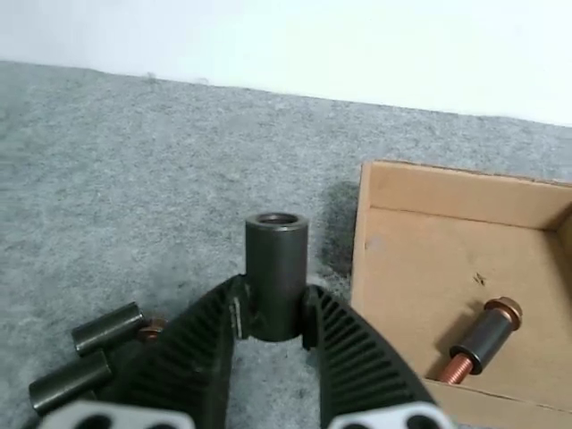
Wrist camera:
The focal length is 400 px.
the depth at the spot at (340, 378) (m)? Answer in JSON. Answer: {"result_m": 0.087}
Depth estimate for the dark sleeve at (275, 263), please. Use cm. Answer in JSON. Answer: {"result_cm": 11.9}
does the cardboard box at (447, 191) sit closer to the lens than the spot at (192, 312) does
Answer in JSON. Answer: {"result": false}
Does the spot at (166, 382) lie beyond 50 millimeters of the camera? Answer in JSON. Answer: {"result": true}
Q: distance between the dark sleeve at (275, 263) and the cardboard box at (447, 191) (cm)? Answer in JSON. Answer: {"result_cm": 20.8}
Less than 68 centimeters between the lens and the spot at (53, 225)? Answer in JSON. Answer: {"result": true}
